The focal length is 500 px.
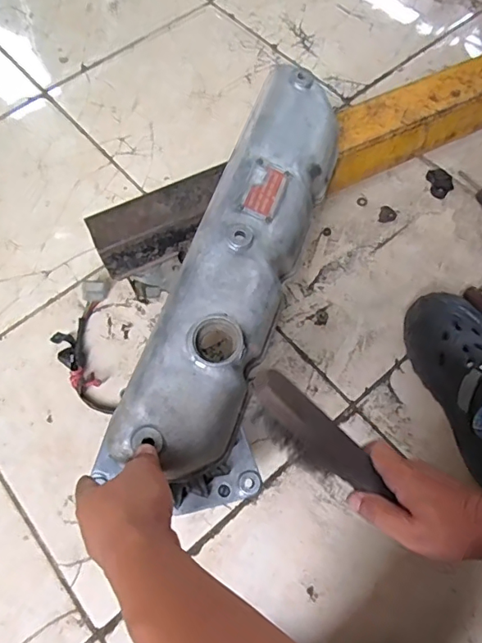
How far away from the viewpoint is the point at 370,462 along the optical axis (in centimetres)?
43.5

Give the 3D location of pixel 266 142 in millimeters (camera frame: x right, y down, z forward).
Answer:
(28, -193, 541)

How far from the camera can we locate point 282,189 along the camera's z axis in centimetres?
53.3

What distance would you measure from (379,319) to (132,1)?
806mm

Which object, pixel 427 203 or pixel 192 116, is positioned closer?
pixel 427 203

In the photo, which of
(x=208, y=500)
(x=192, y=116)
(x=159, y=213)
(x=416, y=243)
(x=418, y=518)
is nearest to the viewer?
(x=418, y=518)

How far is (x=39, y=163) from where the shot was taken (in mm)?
829

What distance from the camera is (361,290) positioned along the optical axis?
0.727 metres

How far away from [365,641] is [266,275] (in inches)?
15.98

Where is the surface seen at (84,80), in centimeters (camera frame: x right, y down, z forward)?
(-28.4, -43.8, 91.5)

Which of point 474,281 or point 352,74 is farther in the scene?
point 352,74

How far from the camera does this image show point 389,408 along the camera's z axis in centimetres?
65.6

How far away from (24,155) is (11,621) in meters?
0.678

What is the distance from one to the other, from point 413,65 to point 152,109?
48.2 centimetres

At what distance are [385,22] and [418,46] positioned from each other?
0.253 feet

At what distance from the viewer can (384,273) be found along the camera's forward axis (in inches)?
29.13

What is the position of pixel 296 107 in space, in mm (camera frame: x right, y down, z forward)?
(62, -239, 561)

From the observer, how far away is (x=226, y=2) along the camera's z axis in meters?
1.000

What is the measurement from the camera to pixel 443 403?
0.632m

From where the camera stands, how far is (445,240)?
74.0 cm

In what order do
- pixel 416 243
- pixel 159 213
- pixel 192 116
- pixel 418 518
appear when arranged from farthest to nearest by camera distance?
pixel 192 116 → pixel 416 243 → pixel 159 213 → pixel 418 518

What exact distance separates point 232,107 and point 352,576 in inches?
29.31
